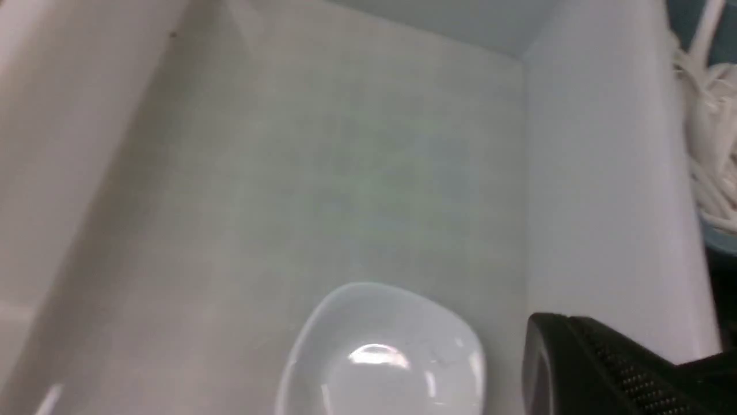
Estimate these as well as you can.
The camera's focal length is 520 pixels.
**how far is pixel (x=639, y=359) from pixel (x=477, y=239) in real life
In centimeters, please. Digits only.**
34.0

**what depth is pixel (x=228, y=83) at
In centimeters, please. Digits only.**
44.4

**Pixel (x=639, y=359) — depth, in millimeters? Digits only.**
97

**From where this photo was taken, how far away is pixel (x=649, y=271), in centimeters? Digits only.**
31.3

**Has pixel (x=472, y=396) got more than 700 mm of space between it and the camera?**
Nope.

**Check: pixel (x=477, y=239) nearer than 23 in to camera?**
Yep.

